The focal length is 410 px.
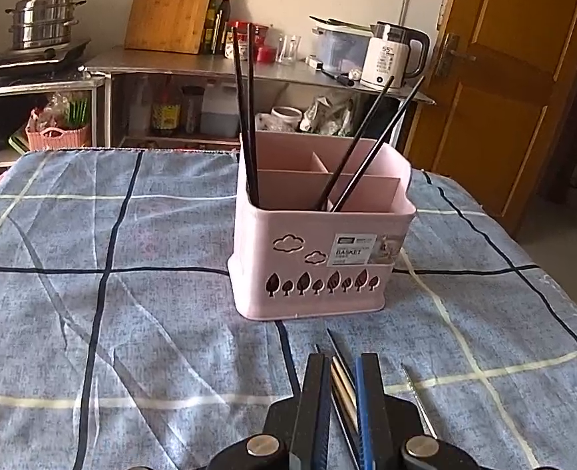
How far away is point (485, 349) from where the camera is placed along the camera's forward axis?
0.356 metres

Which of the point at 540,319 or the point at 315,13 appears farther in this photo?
the point at 315,13

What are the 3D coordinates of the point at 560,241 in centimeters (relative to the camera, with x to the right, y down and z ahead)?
(177.5, 2.3, 227.2)

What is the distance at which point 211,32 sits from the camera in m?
1.479

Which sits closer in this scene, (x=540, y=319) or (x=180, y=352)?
(x=180, y=352)

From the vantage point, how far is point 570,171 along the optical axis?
2.836 metres

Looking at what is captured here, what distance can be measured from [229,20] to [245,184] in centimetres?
145.9

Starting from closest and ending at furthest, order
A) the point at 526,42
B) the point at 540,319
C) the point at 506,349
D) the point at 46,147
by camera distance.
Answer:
the point at 506,349 < the point at 540,319 < the point at 46,147 < the point at 526,42

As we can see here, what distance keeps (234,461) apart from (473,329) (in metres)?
0.366

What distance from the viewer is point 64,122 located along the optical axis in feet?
3.898

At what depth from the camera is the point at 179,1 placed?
137.6 centimetres

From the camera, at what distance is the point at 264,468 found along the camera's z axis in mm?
73

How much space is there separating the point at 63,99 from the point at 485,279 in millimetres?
1343

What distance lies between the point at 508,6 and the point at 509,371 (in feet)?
5.087

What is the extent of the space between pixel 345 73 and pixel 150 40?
2.555 ft

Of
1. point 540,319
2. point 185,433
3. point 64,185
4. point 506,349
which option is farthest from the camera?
point 64,185

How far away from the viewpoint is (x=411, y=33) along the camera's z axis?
1.229 m

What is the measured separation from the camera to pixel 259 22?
1537mm

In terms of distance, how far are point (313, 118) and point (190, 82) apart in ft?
1.719

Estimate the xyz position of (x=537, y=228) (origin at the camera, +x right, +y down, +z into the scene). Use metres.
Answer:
(1.643, -0.064, 2.365)

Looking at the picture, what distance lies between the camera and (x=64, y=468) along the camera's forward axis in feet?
0.686

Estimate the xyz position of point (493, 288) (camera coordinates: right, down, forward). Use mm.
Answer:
(246, 63, 448)

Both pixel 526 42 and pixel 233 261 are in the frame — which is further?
pixel 526 42
